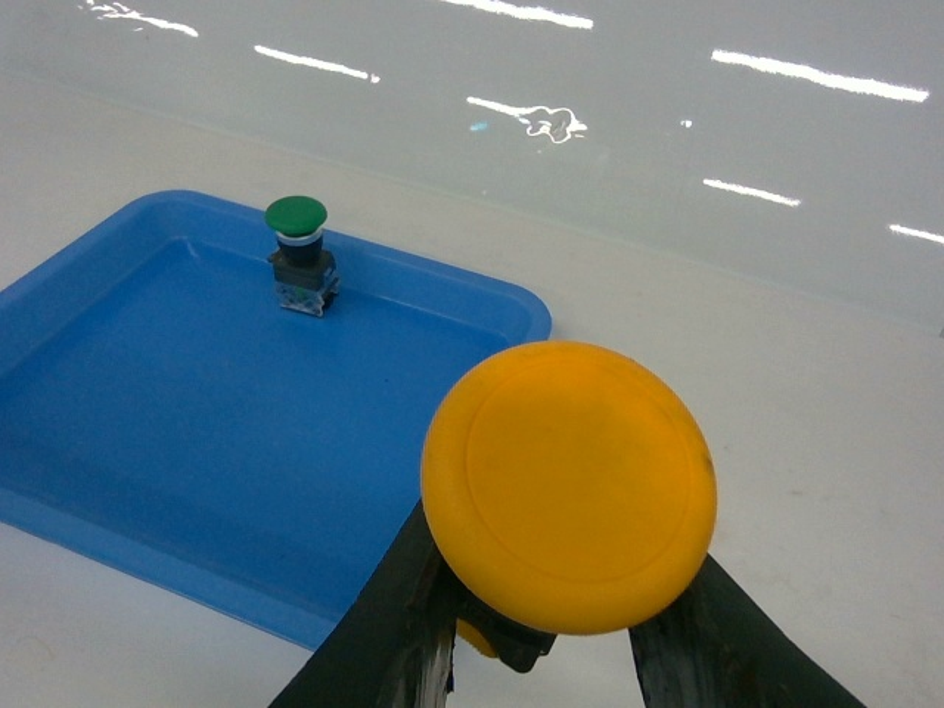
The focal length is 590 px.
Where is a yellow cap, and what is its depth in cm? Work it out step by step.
Location: (568, 475)
Edge pixels: (422, 488), (714, 488)
Size in the image = 714 − 422 = 292 px
Actual size ≈ 3.6 cm
Distance from the camera = focal length × actual size ÷ size in the image = 590 × 3.6 ÷ 292 = 7.3 cm
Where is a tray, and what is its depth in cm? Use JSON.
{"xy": [214, 441], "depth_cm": 34.0}
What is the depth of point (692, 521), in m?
0.070
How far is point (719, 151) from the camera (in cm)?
48.6
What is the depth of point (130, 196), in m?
0.497
